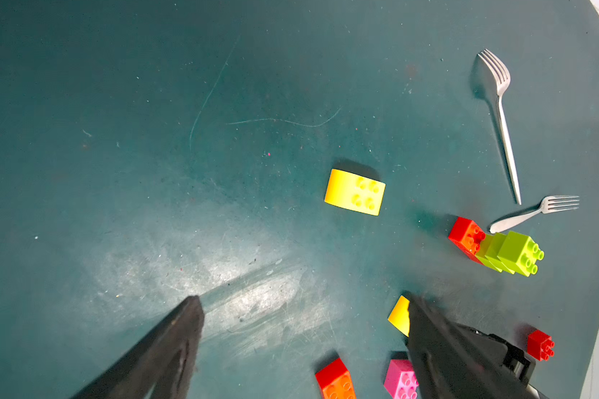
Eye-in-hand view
The along-axis distance from the fingertips to the lime green brick at (x=519, y=255) works out to 128 mm.
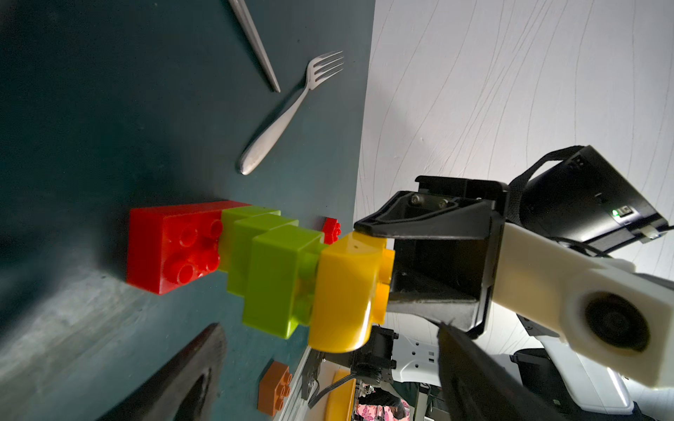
The along-axis distance from the fingertips to the lime green brick at (x=286, y=249) works out to 7 mm.
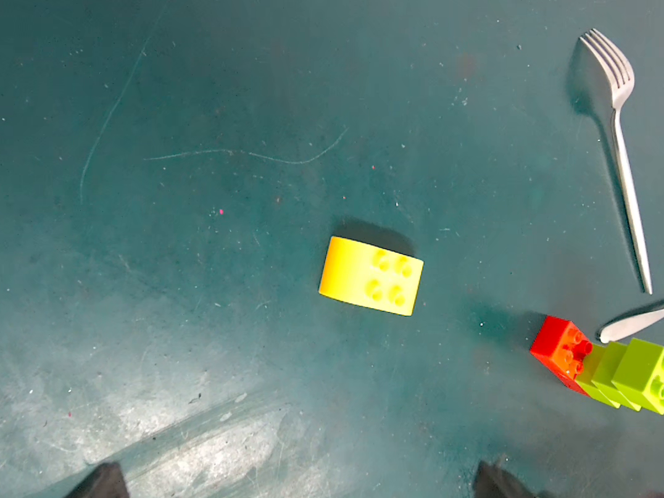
The along-axis distance from the fingertips to the lime green brick at (x=649, y=375) works out to 135 mm.
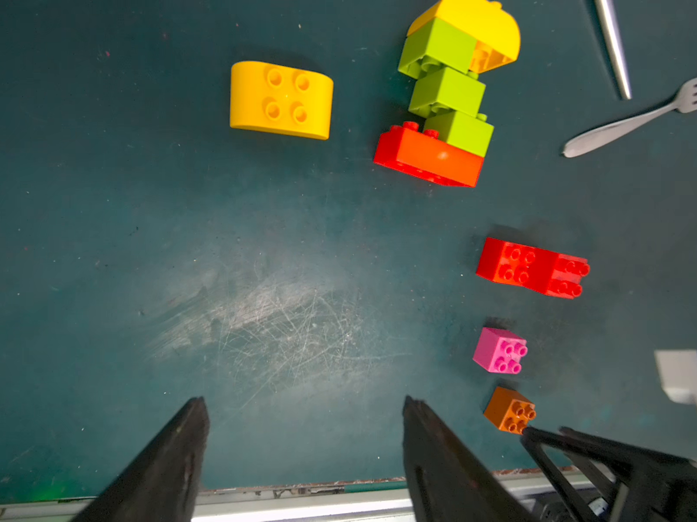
The along-axis distance from the fingertips to the orange brick at (x=511, y=410) works out to 123 mm.
